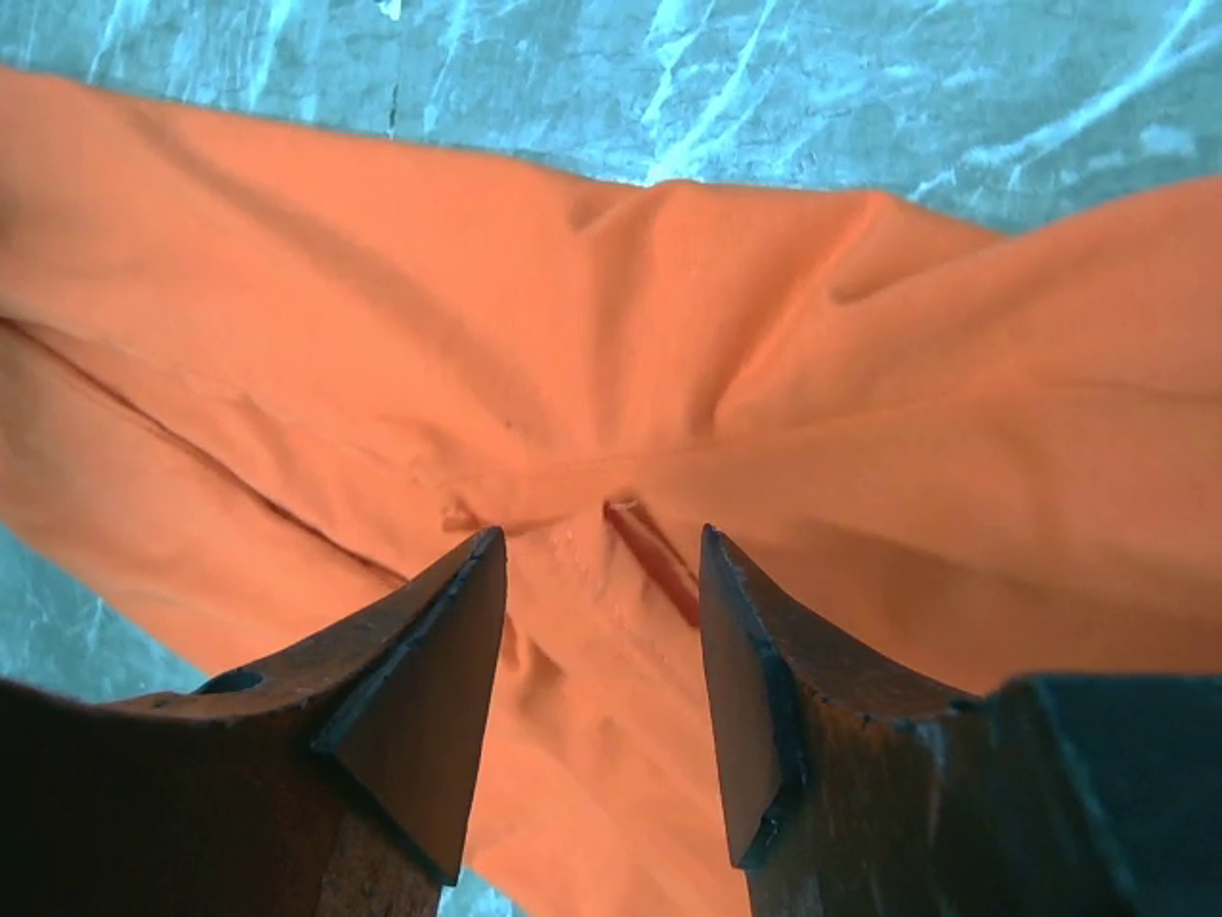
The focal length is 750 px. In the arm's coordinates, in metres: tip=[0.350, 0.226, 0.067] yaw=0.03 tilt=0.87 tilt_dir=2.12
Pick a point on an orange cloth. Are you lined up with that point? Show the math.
Orange cloth: pixel (302, 354)
Going straight down, the gripper lands at: (688, 509)
Gap right in the picture ≈ -0.154 m
Gap up in the picture ≈ 0.036 m
Picture right, in the arm's axes = (cos(yaw), sin(yaw)) = (cos(0.03), sin(0.03)) = (1.000, 0.030)
Picture up, in the arm's axes = (-sin(yaw), cos(yaw)) = (-0.030, 1.000)
Move = gap right * picture right + gap up * picture up = -0.154 * (1.000, 0.030) + 0.036 * (-0.030, 1.000) = (-0.155, 0.031) m
New position = tip + move = (0.350, 0.226) + (-0.155, 0.031) = (0.195, 0.257) m
Length of the move = sqrt((-0.155)^2 + 0.031^2) = 0.158 m
Lined up (within 0.02 m)? 0.158 >= 0.02, so no
